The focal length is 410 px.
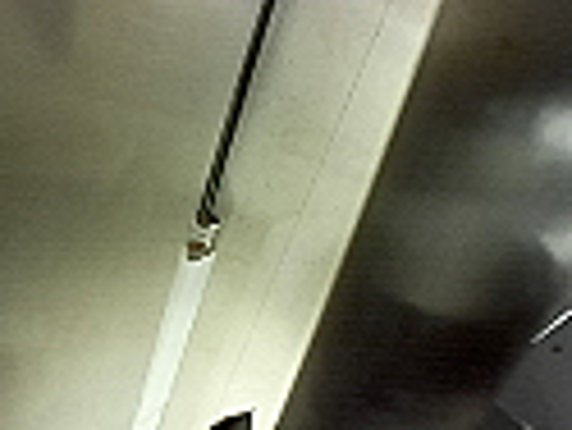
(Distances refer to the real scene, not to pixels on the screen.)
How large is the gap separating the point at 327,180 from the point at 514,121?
2.276ft

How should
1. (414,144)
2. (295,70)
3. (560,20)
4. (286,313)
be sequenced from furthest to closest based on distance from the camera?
(286,313), (295,70), (414,144), (560,20)

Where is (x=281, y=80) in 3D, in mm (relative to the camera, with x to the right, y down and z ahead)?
(-7, -239, 732)

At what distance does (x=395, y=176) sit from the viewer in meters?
0.127

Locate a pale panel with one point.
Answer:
[75,171]

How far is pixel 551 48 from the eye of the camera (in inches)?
3.96

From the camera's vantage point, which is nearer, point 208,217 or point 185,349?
point 208,217

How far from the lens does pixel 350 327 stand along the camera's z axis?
5.86 inches

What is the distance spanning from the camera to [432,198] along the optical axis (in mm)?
122

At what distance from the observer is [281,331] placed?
89.6 cm

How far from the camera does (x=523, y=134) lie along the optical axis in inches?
4.22

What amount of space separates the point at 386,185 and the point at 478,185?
0.027m

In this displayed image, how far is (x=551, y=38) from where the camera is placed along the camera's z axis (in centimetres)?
10.0

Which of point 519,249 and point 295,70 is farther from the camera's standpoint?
point 295,70

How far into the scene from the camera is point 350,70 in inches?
28.60

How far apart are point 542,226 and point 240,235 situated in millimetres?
750

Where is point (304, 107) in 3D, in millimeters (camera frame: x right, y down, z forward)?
(35, -197, 754)

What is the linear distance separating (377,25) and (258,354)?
0.709m
